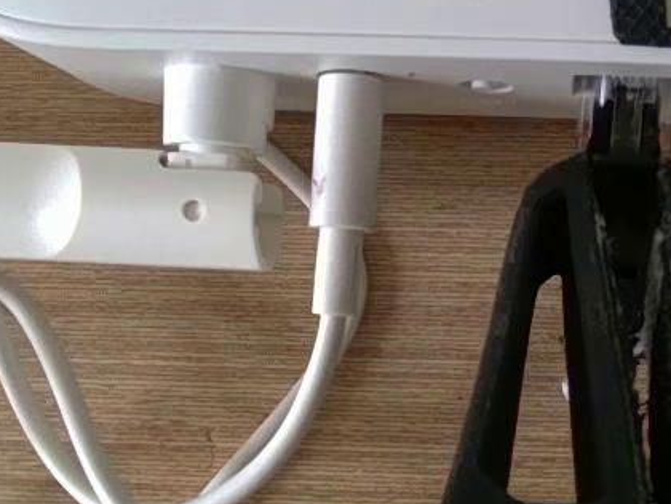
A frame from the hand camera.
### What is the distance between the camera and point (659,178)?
Around 4.5 inches.

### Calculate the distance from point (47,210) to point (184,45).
Straight line: 1.1 inches.

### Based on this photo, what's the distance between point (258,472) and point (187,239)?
It comes to 1.2 inches.

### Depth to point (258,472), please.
Roughly 5.3 inches from the viewpoint.

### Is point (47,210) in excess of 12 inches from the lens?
No.

